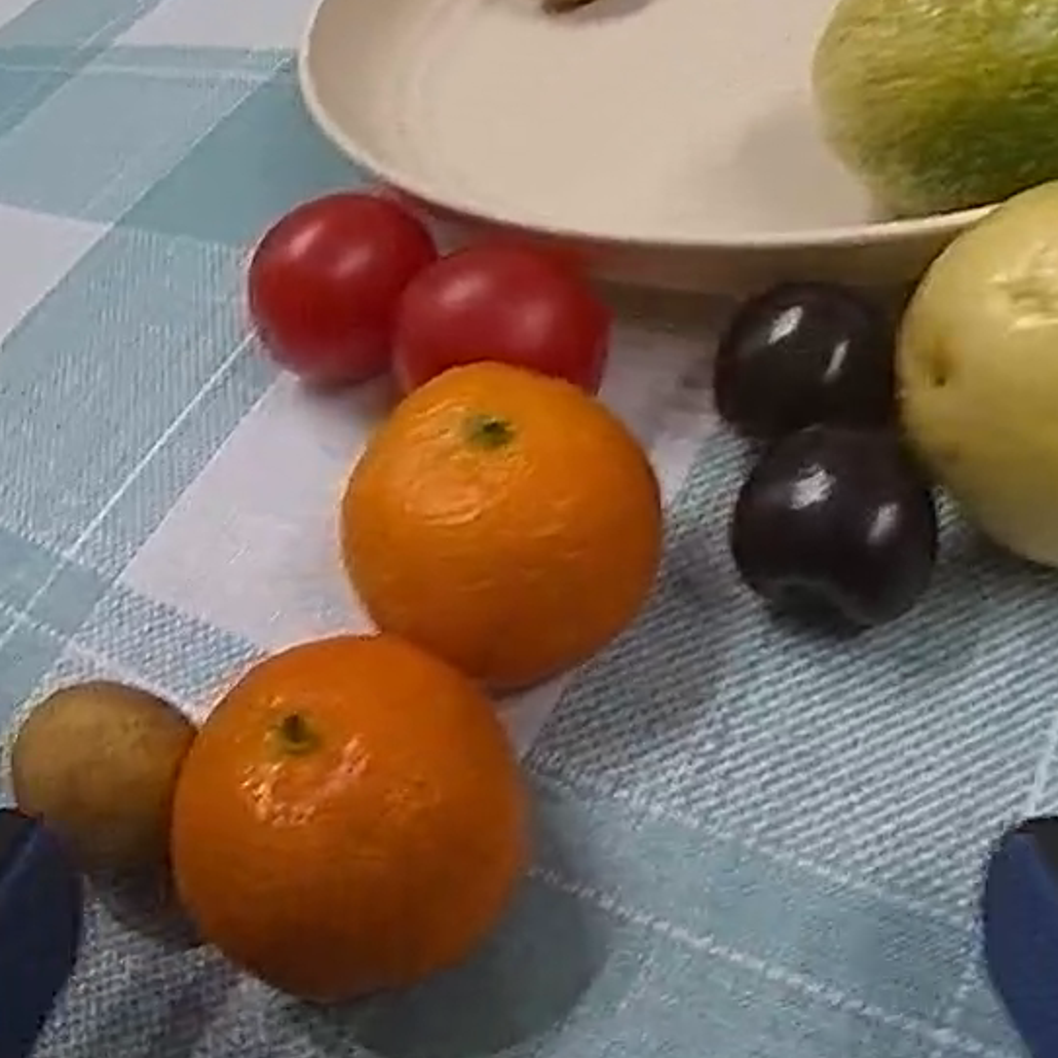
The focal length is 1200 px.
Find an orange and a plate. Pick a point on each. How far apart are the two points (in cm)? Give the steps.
Orange: pixel (349, 807), depth ≈ 11.6 cm
Plate: pixel (642, 131), depth ≈ 22.4 cm
Gap in the image plane ≈ 11.1 cm
Depth gap = 22.4 − 11.6 = 10.8 cm
Distance = √(gap in the image plane² + depth gap²) = √(11.1² + 10.8²) = 15.5 cm
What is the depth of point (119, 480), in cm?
20.0
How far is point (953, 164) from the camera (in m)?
0.162
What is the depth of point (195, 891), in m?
0.120
